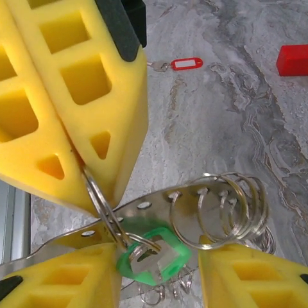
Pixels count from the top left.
Question: distance from fingertips to the red-and-white key at (185,63)?
1. 0.22m 2. 0.34m 3. 0.53m
Answer: 2.

Question: How far is the metal strip at (157,204) from the end of the gripper fingers?
1. 0.06m 2. 0.03m 3. 0.10m 4. 0.02m
Answer: 4.

